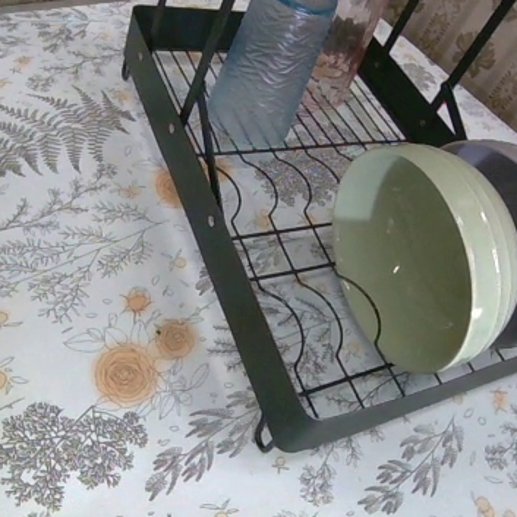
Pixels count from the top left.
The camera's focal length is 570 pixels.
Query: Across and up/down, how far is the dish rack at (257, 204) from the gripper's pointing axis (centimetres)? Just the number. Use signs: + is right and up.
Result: (-0.1, -17.0)
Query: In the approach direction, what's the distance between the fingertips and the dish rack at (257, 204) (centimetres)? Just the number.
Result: 37.9
